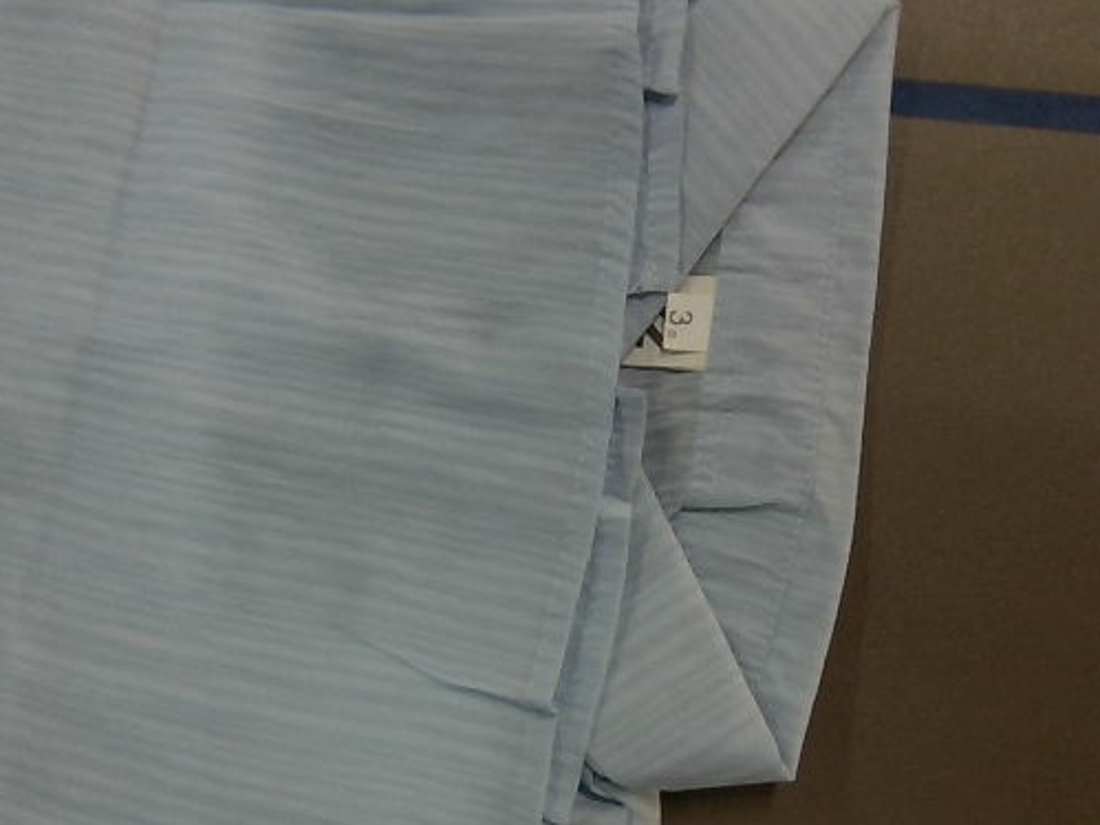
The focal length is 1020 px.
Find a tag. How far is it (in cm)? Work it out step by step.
Location: (675, 343)
Edges: (664, 368), (673, 292)
Apparent size = √((673 - 664)² + (368 - 292)²) = 77 px
Actual size ≈ 2.0 cm
Depth = focal length · actual size / apparent size = 1020 · 2.0 / 77 = 26.5 cm
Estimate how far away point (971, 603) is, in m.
0.255
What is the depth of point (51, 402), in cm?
29.3
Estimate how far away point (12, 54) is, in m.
0.304
